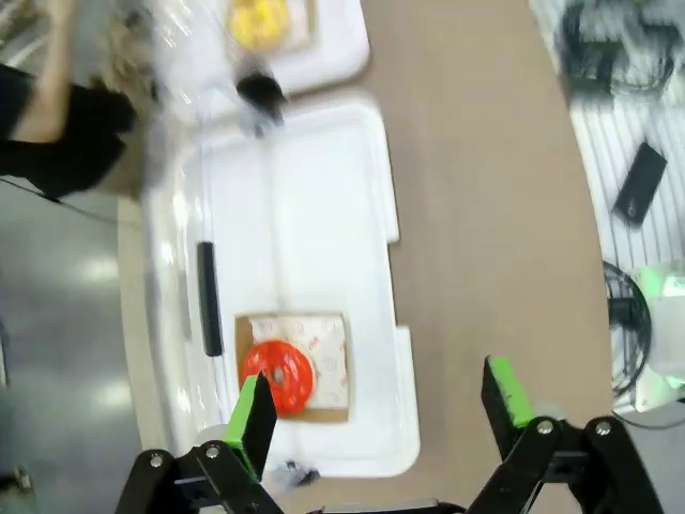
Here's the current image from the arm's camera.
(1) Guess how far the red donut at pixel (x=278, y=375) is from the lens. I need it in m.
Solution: 0.458 m
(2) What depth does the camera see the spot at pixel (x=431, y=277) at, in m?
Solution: 0.449 m
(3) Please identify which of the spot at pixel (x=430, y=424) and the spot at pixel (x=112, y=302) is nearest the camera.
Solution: The spot at pixel (x=430, y=424)
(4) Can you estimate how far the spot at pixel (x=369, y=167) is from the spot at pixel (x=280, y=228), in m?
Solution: 0.136 m
